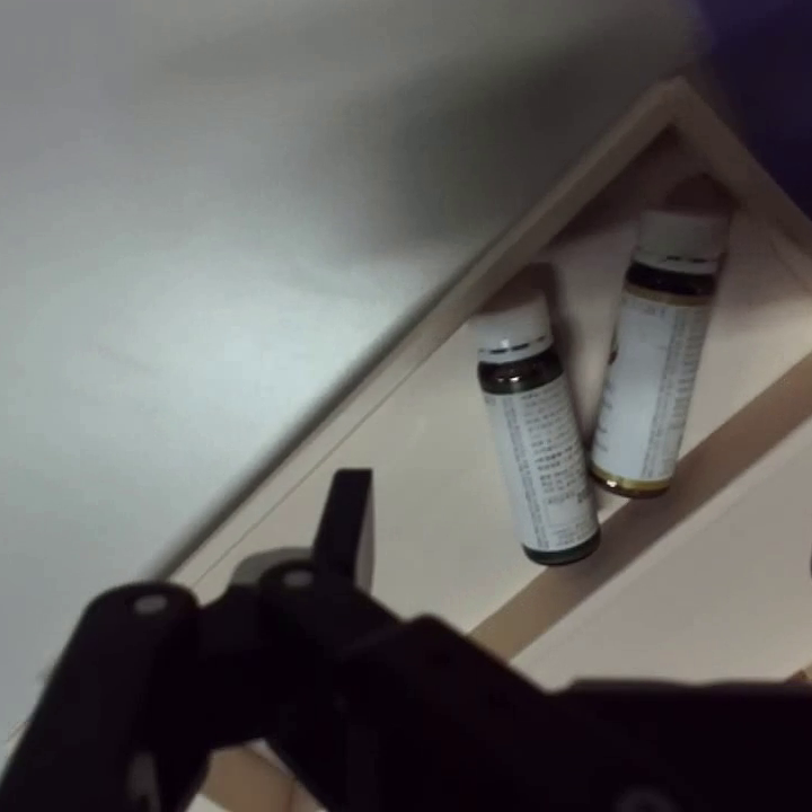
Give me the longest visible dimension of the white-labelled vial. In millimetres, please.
About 73 mm

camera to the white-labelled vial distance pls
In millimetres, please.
About 223 mm

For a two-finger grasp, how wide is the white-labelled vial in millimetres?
About 23 mm

